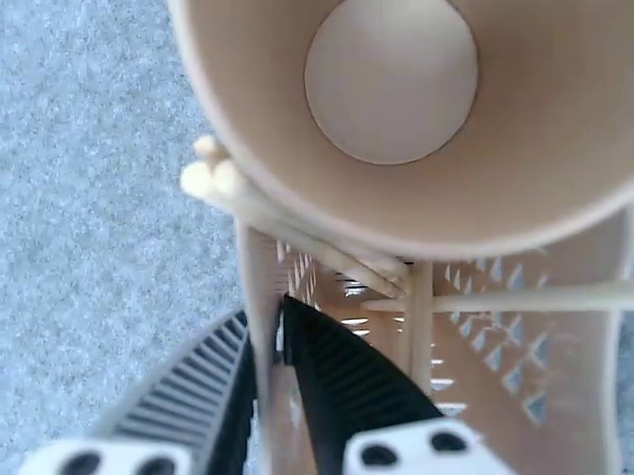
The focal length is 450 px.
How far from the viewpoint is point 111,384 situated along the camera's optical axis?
0.31m

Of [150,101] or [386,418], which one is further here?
[150,101]

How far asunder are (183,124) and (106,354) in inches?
6.39

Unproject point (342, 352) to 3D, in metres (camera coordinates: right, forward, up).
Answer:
(0.006, 0.107, -0.027)

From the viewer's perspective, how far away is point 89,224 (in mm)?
291

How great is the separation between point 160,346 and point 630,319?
273 mm

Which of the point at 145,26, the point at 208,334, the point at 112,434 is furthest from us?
the point at 145,26

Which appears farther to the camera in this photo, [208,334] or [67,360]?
[67,360]

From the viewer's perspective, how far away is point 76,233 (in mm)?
294

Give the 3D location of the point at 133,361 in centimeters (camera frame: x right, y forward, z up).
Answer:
(-12.1, 29.7, -8.0)

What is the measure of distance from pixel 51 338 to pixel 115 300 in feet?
0.20

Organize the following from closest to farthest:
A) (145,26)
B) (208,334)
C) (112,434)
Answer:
(112,434) < (208,334) < (145,26)

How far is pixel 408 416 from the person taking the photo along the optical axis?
0.280ft

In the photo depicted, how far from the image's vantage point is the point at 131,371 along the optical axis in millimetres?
301

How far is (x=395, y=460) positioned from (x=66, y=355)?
0.30 m

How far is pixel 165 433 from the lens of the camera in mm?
80

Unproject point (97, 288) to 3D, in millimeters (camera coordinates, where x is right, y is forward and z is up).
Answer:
(-145, 298, -32)

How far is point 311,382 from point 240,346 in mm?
19

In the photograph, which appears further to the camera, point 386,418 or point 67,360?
point 67,360

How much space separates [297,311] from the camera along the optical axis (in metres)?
0.13

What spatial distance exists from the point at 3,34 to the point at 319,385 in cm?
31.2

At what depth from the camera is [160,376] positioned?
94mm

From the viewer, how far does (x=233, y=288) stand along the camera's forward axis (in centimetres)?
27.4
